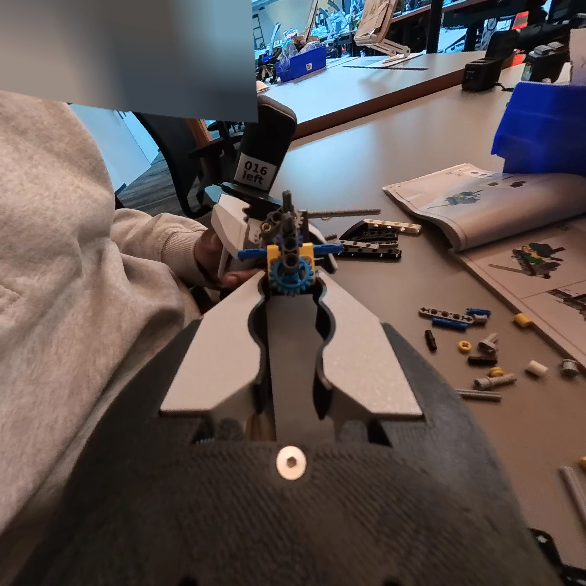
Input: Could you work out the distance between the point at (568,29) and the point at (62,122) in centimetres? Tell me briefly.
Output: 308.1 cm
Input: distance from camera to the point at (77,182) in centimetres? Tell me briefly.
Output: It's 18.1 cm away.
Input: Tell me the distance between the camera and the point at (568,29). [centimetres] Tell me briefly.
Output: Estimated at 170.1 cm.
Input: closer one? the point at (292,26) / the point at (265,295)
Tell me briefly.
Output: The point at (265,295), I think.
